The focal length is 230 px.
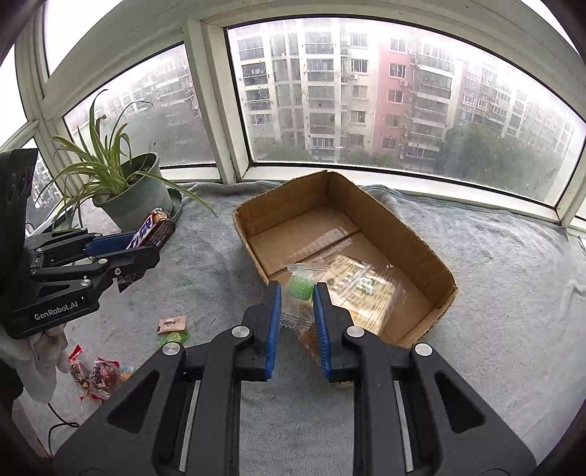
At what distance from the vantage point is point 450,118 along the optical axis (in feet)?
0.93

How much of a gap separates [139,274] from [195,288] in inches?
5.74

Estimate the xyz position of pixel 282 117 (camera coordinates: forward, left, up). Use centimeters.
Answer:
(36.3, 2.1, 20.1)

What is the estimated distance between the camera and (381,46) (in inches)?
9.13

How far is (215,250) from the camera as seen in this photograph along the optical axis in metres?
0.33

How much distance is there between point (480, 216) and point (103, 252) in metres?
0.56

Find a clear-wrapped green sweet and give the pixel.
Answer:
[299,301]

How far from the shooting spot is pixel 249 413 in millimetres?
177

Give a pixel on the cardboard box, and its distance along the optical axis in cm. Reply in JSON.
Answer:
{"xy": [421, 256], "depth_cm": 23.8}

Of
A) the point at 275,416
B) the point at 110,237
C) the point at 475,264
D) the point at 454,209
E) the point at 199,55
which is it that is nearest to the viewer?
the point at 110,237

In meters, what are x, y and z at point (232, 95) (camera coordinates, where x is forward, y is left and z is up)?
(0.326, 0.105, 0.233)

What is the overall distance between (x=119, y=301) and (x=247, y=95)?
41.3cm

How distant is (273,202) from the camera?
0.33 metres

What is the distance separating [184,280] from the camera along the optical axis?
297 millimetres

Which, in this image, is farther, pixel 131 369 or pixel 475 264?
pixel 475 264

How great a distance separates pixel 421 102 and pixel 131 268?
434 mm

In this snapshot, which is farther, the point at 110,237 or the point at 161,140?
the point at 161,140

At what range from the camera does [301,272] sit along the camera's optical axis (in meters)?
0.14

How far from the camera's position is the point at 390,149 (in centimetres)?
36.5
